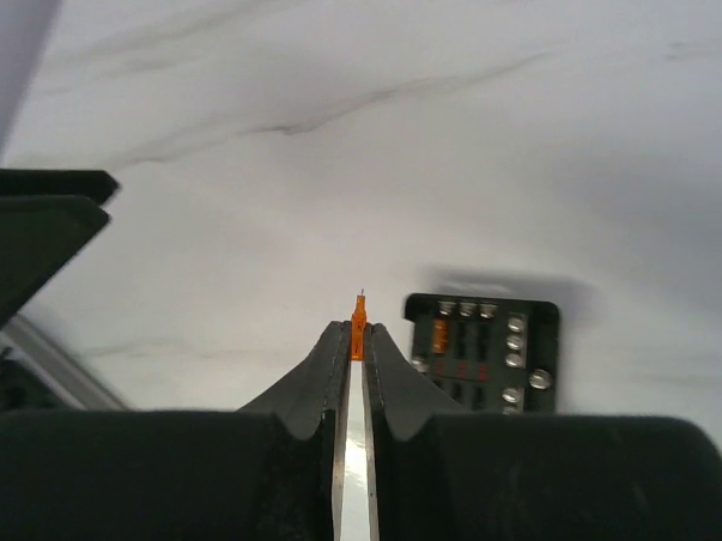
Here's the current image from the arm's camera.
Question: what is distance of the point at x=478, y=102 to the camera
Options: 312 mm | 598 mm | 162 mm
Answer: 312 mm

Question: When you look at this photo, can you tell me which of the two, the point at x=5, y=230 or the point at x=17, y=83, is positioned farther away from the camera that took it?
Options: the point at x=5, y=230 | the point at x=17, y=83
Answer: the point at x=17, y=83

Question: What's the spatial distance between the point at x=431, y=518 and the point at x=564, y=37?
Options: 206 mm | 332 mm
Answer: 332 mm

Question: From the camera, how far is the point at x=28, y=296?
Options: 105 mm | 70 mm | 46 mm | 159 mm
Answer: 159 mm

